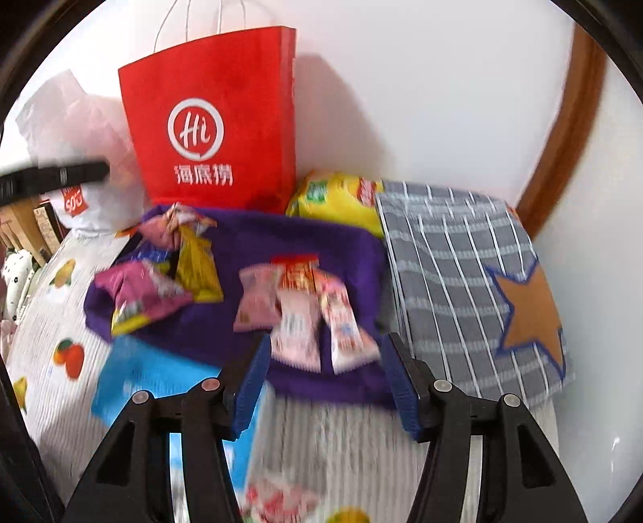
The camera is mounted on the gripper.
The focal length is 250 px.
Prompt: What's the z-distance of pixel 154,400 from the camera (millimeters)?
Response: 63 mm

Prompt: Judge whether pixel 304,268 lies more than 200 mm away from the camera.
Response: Yes

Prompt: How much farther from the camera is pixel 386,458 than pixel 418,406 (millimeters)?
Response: 104 mm

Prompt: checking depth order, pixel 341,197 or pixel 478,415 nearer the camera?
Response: Pixel 478,415

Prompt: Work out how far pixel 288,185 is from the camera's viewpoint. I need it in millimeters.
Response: 322 mm

